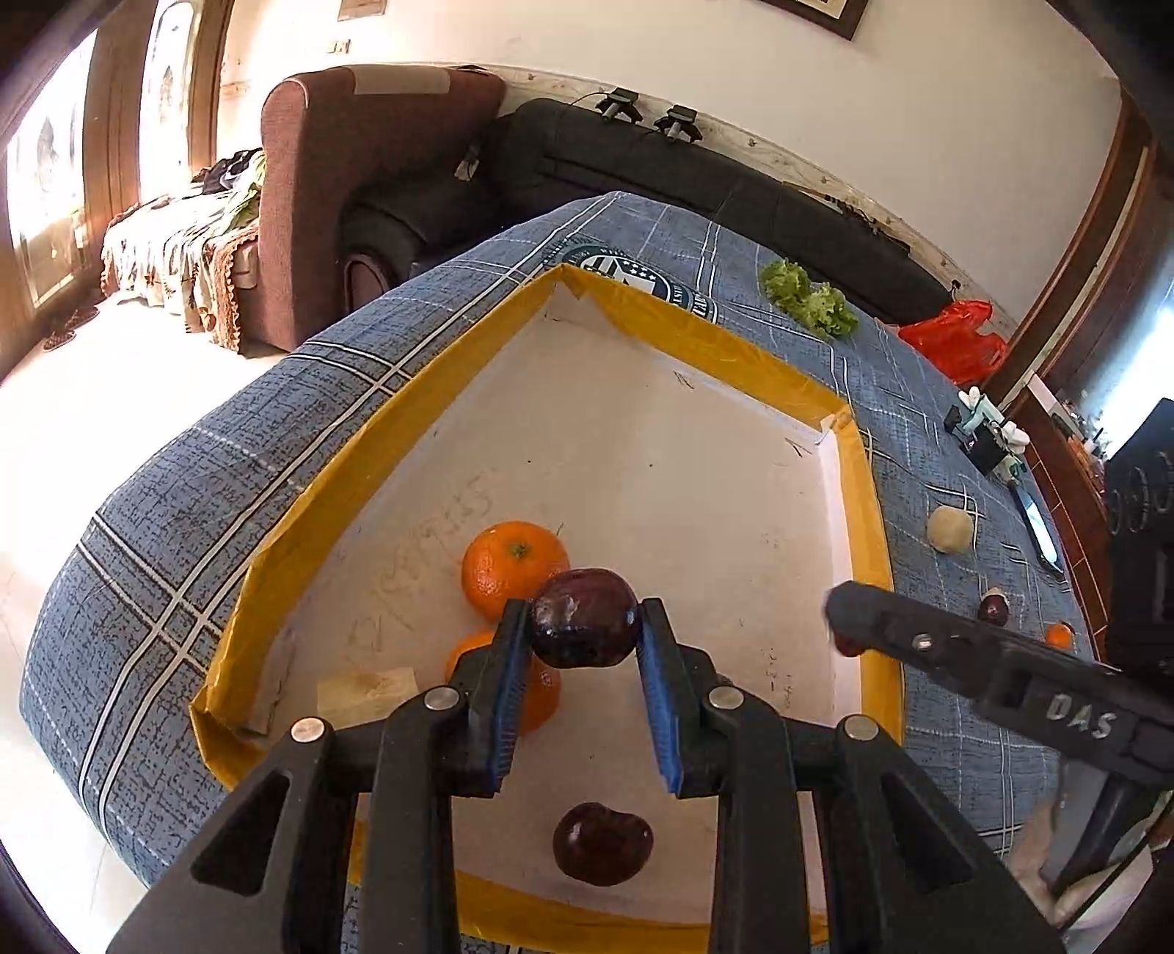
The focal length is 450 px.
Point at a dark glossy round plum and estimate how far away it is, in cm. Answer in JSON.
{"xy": [585, 614], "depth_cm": 10.8}
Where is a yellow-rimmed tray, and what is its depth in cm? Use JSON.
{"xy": [687, 461], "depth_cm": 24.3}
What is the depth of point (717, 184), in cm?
116.1
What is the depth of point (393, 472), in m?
0.173
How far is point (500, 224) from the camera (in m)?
1.251
